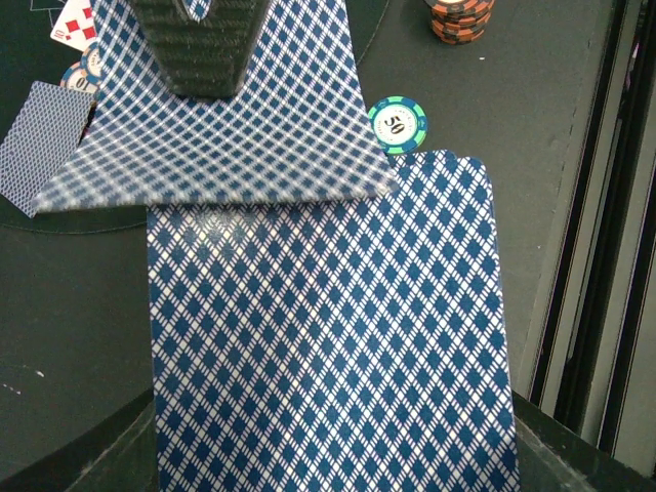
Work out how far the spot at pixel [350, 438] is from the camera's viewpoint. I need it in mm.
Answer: 66
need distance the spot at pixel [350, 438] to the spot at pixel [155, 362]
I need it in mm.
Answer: 35
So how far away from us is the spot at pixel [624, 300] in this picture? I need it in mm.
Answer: 235
